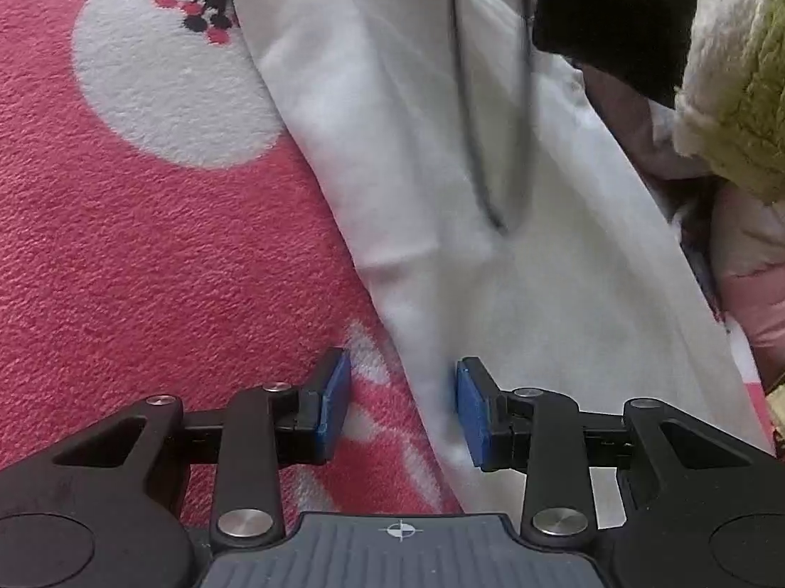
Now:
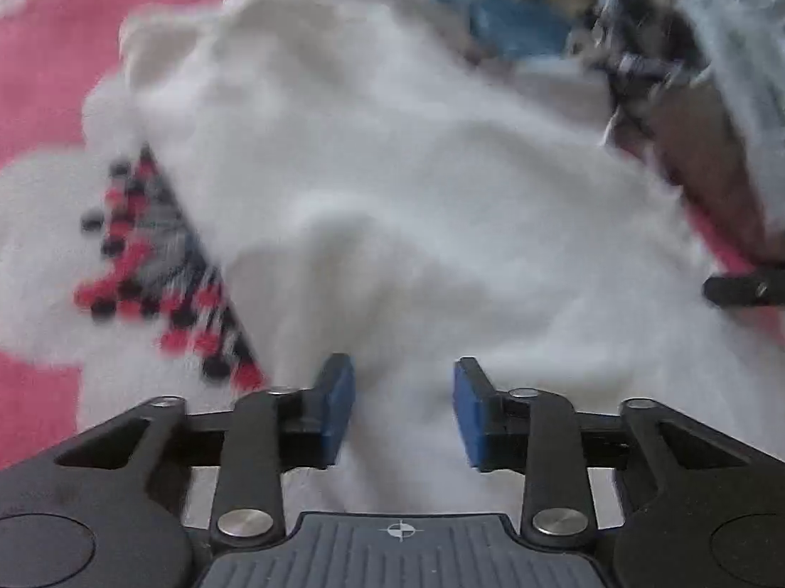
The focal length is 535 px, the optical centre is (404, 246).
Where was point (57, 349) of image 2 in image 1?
out of view
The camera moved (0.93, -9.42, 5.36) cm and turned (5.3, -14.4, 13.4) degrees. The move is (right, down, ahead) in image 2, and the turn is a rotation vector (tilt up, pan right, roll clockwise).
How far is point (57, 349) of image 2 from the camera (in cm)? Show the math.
In image 1: out of view, so can't triangulate
Depth by eye ≈ 14.8 cm
